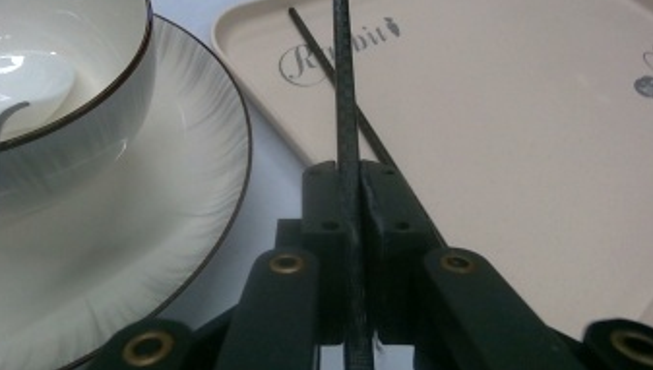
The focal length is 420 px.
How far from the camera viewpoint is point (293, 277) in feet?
0.223

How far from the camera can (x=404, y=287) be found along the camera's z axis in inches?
3.08

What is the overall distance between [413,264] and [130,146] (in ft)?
0.498

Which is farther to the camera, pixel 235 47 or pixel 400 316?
pixel 235 47

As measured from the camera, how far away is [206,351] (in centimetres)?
6.1

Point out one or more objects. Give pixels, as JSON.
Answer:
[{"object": "chopstick", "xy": [342, 74]}]

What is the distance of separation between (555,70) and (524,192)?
0.398 ft

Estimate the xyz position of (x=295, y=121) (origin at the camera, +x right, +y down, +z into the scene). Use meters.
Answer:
(-0.016, -0.033, 0.218)

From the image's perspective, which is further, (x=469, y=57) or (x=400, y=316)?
(x=469, y=57)

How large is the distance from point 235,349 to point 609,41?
1.274 ft

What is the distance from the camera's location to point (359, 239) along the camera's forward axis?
0.296 feet

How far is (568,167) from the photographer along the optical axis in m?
0.245

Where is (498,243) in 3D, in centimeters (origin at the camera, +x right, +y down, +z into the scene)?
(8.2, 2.8, 20.5)

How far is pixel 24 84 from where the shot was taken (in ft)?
0.521

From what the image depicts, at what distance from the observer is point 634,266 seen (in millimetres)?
216

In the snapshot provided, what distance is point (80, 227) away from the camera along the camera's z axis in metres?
0.159

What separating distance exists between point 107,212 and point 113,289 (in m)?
0.035

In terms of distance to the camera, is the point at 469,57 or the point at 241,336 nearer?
the point at 241,336
